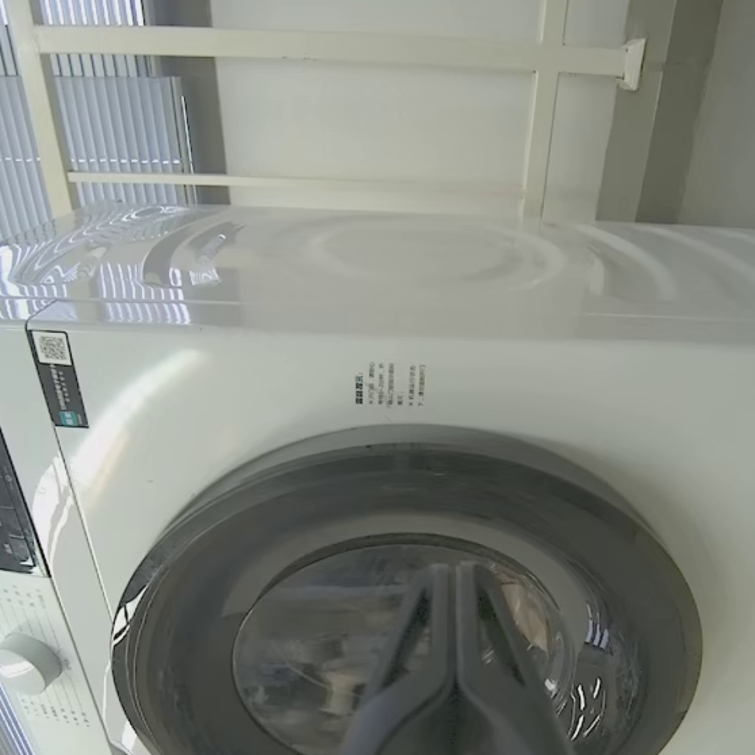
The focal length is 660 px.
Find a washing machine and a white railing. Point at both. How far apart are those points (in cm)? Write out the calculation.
Washing machine: pixel (245, 407), depth: about 41.2 cm
White railing: pixel (545, 56), depth: about 97.6 cm
Difference in the image plane: about 65.7 cm
Depth difference = 97.6 - 41.2 = 56.4 cm
Distance = sqrt(difference in the image plane^2 + depth difference^2) = sqrt(65.7^2 + 56.4^2) = 86.6 cm
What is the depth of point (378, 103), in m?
1.031
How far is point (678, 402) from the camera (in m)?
0.420
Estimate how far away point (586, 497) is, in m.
0.413
